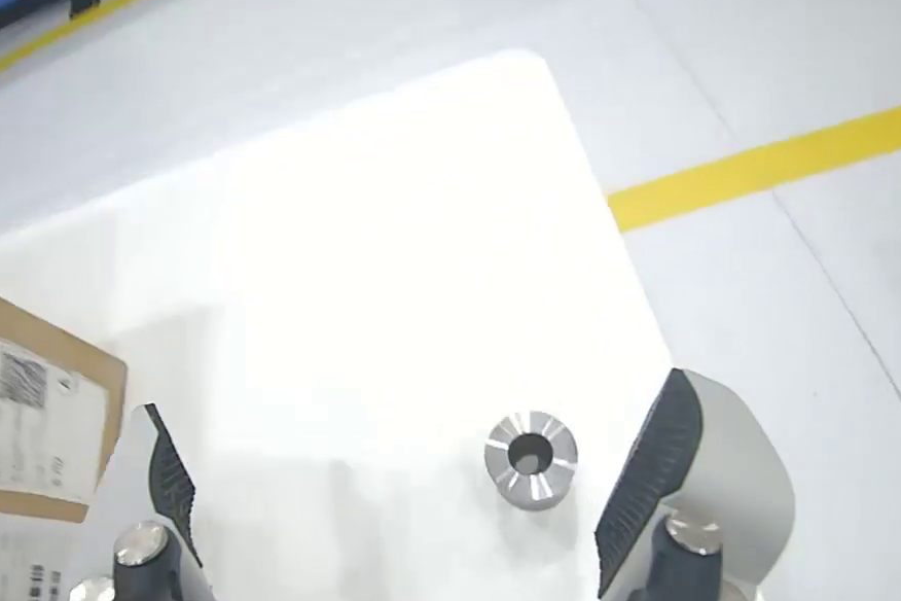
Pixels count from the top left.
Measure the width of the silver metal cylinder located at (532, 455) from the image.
I'd say 3.9 centimetres.

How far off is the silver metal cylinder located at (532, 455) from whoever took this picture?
Depth: 21.9 centimetres.

